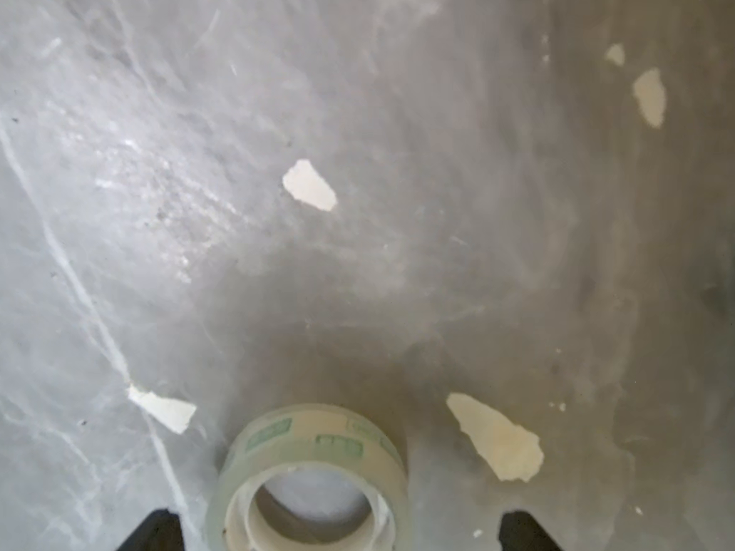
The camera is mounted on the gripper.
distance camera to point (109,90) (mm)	81
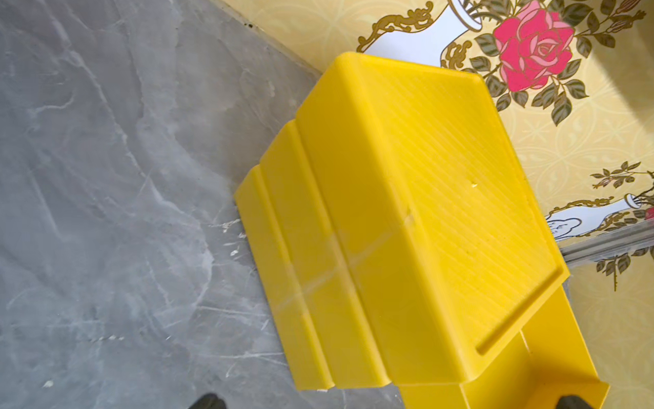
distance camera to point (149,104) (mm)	394
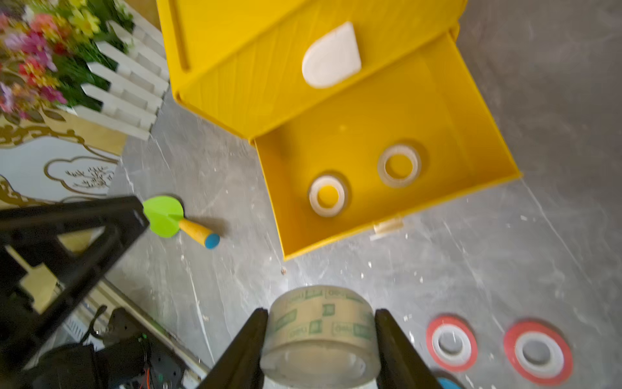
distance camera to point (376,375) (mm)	76
